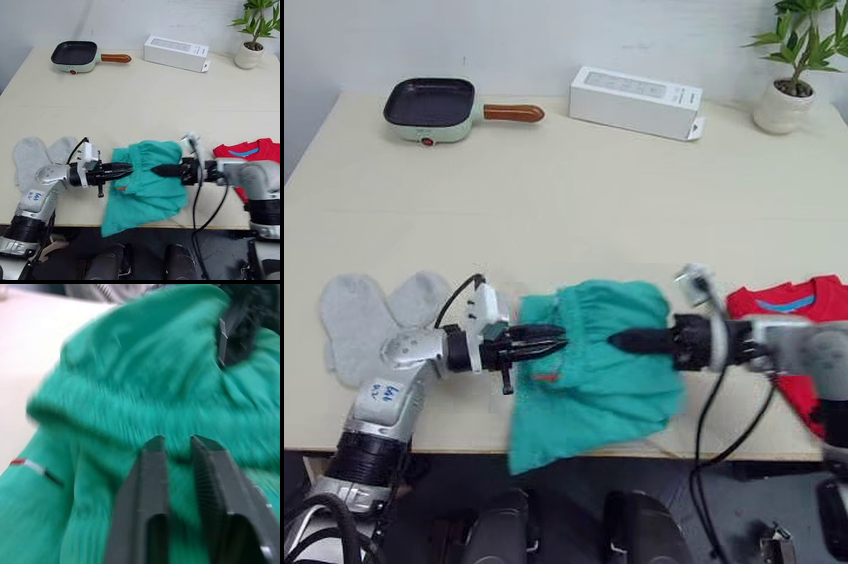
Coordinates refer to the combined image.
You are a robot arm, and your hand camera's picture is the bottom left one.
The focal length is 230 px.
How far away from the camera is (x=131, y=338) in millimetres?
120

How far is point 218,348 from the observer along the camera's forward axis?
12.4 cm

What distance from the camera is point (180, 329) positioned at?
12.5 cm

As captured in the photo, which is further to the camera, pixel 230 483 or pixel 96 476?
pixel 96 476

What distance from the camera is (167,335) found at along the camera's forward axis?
12.3 centimetres

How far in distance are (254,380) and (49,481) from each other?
112 millimetres

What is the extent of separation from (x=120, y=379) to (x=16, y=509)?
0.07 meters

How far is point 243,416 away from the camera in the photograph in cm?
10.0

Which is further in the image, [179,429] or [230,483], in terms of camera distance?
[179,429]

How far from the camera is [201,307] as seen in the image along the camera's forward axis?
12.8 cm

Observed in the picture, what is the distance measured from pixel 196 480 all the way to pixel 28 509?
7.1 centimetres

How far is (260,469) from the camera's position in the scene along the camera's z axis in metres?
0.09

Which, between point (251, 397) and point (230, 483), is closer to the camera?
point (230, 483)

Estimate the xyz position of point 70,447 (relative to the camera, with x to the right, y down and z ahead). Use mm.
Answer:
(-33, 11, 112)

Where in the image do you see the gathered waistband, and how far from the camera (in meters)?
(141, 400), 0.109 meters

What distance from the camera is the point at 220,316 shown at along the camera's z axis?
5.21 inches

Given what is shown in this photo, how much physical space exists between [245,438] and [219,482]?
41mm

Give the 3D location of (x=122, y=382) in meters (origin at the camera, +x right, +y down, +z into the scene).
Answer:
(-0.008, -0.020, 0.112)
